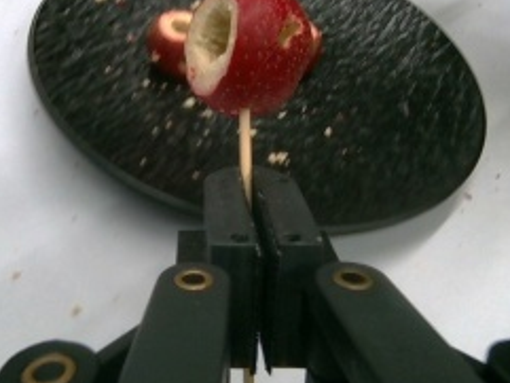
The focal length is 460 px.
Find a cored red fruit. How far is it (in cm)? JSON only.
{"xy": [250, 28], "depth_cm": 8.5}
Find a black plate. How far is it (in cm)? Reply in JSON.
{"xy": [375, 136], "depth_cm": 20.1}
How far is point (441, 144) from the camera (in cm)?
19.3
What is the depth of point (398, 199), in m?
0.17
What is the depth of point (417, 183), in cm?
17.6
